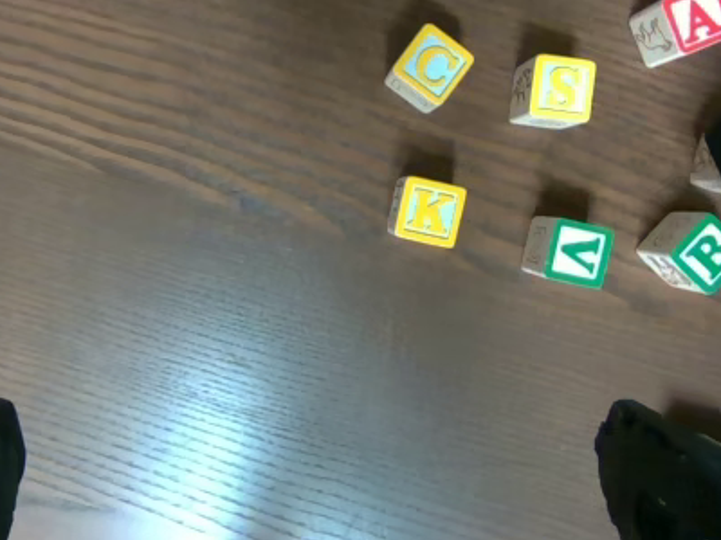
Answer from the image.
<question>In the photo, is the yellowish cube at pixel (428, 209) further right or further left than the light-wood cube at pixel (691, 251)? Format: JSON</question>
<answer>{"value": "left"}</answer>
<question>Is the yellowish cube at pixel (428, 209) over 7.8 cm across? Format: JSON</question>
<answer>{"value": false}</answer>
